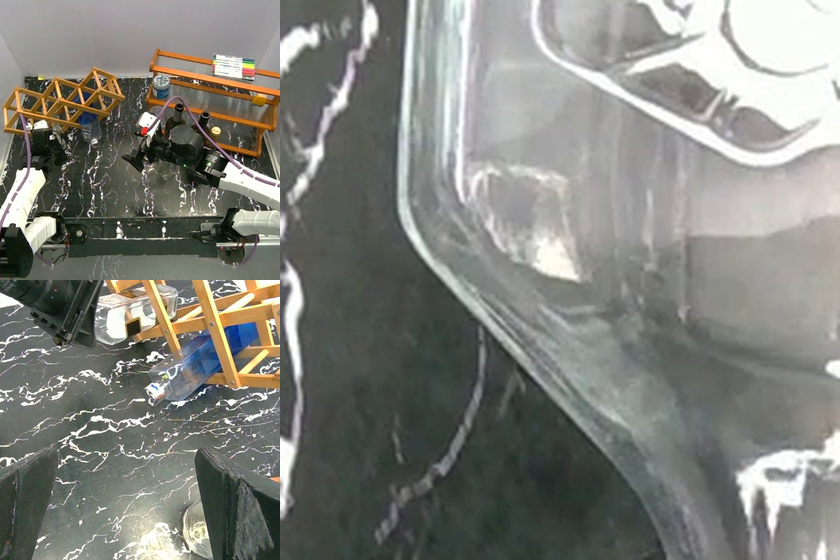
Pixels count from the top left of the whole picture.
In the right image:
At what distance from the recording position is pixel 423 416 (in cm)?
23.1

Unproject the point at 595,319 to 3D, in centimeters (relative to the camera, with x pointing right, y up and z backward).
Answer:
(0.3, -0.3, -10.5)

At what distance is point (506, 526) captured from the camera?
230 mm

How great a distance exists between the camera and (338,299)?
23.2 centimetres

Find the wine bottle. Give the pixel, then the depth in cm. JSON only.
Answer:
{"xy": [806, 97], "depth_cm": 10.0}

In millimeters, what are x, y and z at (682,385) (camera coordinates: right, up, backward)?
(10, -9, -103)

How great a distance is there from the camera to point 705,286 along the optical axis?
10.1 cm

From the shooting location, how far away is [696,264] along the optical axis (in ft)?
0.331

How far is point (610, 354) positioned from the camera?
105 mm

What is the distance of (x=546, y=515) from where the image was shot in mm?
229

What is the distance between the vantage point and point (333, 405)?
0.233 m
